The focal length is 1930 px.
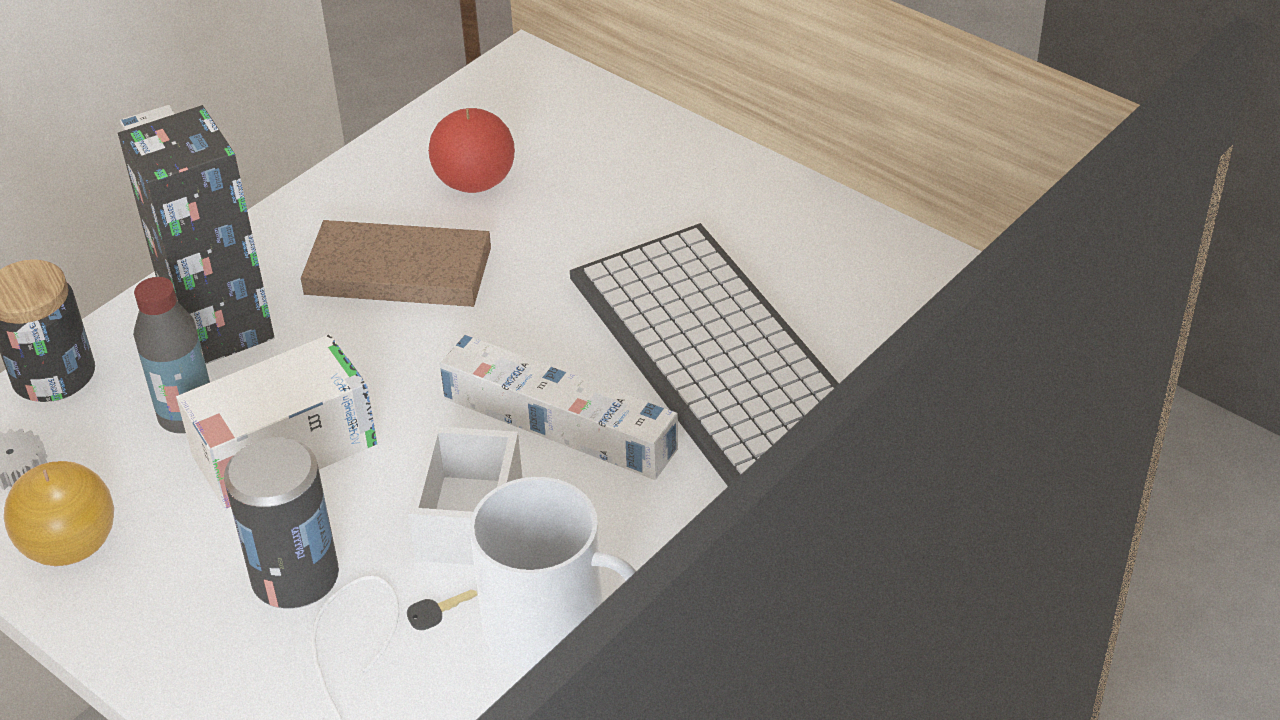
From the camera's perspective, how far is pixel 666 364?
1.58 metres

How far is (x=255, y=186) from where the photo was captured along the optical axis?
2.27 m

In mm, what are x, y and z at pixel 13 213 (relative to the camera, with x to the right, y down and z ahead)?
(-650, -152, 2006)

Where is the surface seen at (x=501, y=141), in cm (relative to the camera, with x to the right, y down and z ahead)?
(-12.5, -19.6, 173.7)

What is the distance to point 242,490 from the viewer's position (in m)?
1.35

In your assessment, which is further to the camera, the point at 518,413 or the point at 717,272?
the point at 717,272

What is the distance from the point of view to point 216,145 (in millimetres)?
1509

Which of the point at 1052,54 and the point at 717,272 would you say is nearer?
the point at 717,272

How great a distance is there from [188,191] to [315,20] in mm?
771

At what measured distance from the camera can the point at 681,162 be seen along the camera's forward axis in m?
1.80

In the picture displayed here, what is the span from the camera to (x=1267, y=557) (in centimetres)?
259.0

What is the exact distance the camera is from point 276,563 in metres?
1.39

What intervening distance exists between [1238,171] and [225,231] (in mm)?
1500

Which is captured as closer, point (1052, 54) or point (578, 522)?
point (578, 522)

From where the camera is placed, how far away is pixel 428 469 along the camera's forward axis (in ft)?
4.77

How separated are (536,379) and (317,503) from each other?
0.23 m

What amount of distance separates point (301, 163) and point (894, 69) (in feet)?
3.01
